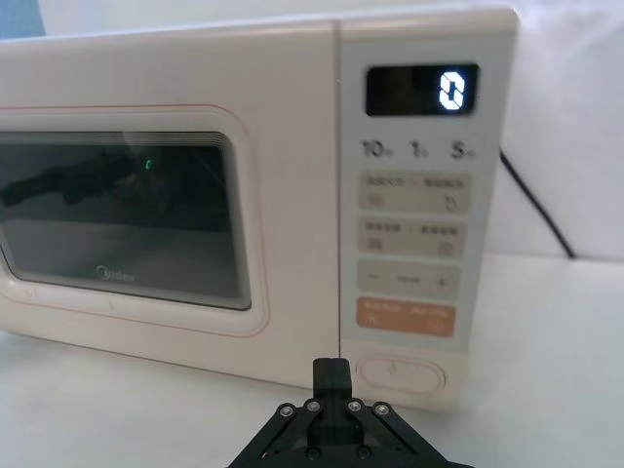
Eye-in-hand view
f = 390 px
Q1. What's the camera-distance offset of the point at (562, 437) beyond the point at (237, 79) in inches?
A1. 1.8in.

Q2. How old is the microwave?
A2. The photo can't show how old it is.

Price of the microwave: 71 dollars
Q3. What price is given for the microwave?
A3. 71 dollars

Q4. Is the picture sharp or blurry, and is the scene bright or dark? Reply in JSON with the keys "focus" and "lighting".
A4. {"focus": "blurry", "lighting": "bright"}

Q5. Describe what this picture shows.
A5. A pale Midea microwave with a control panel on its right side sits on a white surface, with part of a black gripper in front of it.

Q6. what depth is the point at (405, 395) at
I need it in inches.
A6. 10.5in.

